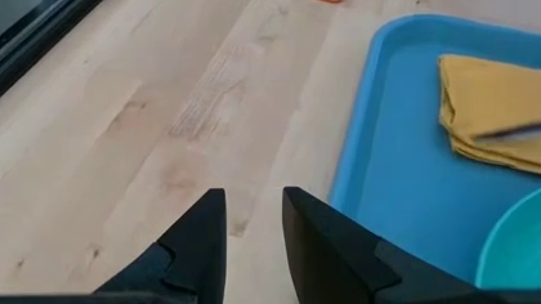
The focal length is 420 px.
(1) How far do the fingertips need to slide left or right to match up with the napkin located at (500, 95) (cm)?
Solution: 23.7 cm to the right
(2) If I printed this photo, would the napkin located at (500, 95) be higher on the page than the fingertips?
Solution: yes
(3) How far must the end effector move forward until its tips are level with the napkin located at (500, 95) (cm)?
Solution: approx. 24.7 cm
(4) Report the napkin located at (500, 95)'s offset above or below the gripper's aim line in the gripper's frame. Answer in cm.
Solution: 4.0 cm down
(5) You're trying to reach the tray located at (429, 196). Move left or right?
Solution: right
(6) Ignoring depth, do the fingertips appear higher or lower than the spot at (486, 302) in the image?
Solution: higher
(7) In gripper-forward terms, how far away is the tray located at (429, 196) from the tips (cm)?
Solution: approx. 17.6 cm
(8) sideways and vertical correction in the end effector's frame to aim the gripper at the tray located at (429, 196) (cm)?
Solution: 15.1 cm to the right and 9.7 cm down
